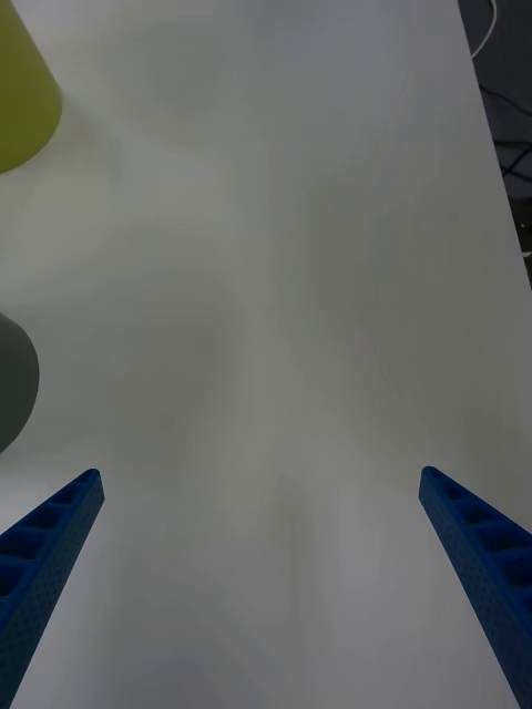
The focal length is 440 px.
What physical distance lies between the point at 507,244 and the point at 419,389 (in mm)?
153

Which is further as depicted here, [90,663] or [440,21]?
[440,21]

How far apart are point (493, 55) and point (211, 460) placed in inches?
63.56

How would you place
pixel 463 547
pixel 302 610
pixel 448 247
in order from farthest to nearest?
pixel 448 247, pixel 302 610, pixel 463 547

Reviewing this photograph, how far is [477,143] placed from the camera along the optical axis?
0.41 m

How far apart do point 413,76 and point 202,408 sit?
1.281 feet

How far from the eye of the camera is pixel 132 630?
345 millimetres

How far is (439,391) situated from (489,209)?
174 mm

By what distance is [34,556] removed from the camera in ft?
0.39

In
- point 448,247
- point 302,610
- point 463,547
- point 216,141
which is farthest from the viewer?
point 216,141

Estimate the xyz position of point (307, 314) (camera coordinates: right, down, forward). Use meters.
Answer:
(0.038, -0.038, 0.383)

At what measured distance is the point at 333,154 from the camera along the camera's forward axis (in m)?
0.42

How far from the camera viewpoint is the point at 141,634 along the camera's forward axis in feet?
1.13

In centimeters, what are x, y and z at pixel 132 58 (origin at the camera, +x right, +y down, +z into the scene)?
(-15.1, -34.3, 49.5)

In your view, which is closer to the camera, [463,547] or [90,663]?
[463,547]

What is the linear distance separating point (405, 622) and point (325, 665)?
0.218ft

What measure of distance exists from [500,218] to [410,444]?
21.8 cm

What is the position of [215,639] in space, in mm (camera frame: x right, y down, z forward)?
(-38, 218, 333)

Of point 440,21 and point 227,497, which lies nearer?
point 227,497

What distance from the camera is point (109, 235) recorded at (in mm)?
435

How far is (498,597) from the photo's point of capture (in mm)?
99

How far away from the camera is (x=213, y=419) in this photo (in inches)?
14.68

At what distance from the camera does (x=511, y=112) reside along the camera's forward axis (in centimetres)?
130.6
